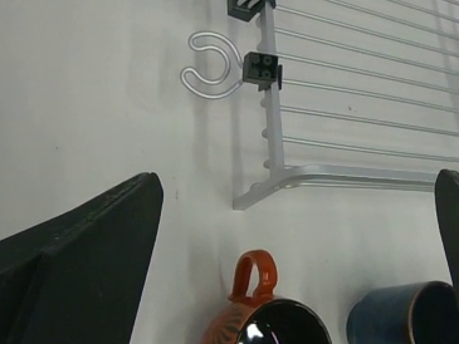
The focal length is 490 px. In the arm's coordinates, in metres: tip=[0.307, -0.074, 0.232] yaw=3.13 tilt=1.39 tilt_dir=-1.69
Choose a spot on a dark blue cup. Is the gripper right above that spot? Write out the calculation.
Dark blue cup: at (403, 328)
Spot straight below the gripper: (128, 286)
Offset right in the picture ≈ 0.165 m
Offset up in the picture ≈ -0.022 m
Picture right, in the arm's axes = (cos(yaw), sin(yaw)) = (cos(3.13), sin(3.13)) = (-1.000, 0.012)
Picture up, in the arm's axes = (-sin(yaw), cos(yaw)) = (-0.012, -1.000)
Move = offset right × picture right + offset up × picture up = 0.165 × (-1.000, 0.012) + (-0.022) × (-0.012, -1.000) = (-0.165, 0.024) m
Target = tip + move = (0.307, -0.074) + (-0.165, 0.024) = (0.142, -0.050) m
Distance to move = √((-0.165)² + 0.024²) = 0.167 m
Lined up (within 0.02 m)? 0.167 ≥ 0.02, so no
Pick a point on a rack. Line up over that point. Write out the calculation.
Rack: at (389, 73)
Spot straight below the gripper: (128, 286)
Offset right in the picture ≈ 0.231 m
Offset up in the picture ≈ 0.235 m
Picture right, in the arm's axes = (cos(yaw), sin(yaw)) = (cos(3.13), sin(3.13)) = (-1.000, 0.012)
Picture up, in the arm's axes = (-sin(yaw), cos(yaw)) = (-0.012, -1.000)
Move = offset right × picture right + offset up × picture up = 0.231 × (-1.000, 0.012) + 0.235 × (-0.012, -1.000) = (-0.234, -0.232) m
Target = tip + move = (0.307, -0.074) + (-0.234, -0.232) = (0.073, -0.306) m
Distance to move = √((-0.234)² + (-0.232)²) = 0.330 m
Lined up to begin with (within 0.02 m)? 0.330 ≥ 0.02, so no
